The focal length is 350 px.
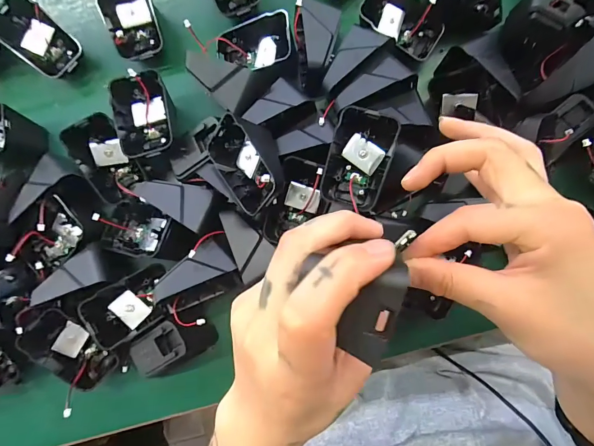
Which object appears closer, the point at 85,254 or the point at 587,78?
the point at 587,78

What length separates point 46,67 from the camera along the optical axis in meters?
0.345

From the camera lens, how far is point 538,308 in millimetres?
147

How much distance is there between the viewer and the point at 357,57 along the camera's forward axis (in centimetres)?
27.5

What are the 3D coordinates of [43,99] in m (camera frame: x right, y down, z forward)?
(-0.244, -0.120, 0.368)

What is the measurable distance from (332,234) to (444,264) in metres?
0.064

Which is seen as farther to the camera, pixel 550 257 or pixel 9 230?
pixel 9 230

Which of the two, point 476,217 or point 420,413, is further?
point 420,413

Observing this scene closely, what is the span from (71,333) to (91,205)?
0.110 meters

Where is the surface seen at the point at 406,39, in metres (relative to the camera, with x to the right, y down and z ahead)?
(0.097, -0.161, 0.300)

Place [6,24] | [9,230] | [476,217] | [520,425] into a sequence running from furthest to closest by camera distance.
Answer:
[6,24] → [9,230] → [520,425] → [476,217]

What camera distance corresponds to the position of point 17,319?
0.978 ft

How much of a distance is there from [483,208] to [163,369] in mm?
274

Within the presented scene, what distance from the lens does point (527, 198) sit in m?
0.156

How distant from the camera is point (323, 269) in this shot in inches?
4.69

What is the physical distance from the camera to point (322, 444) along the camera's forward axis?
12.80 inches

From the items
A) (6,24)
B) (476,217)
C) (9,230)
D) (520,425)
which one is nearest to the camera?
(476,217)

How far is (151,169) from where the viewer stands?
0.331 m

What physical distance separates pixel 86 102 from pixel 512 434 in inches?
19.73

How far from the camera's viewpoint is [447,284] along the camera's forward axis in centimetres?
16.9

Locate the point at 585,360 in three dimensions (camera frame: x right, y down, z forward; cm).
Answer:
(13.0, 6.2, 14.5)

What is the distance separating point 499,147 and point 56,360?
36.4cm

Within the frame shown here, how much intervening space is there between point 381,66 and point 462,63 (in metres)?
0.065
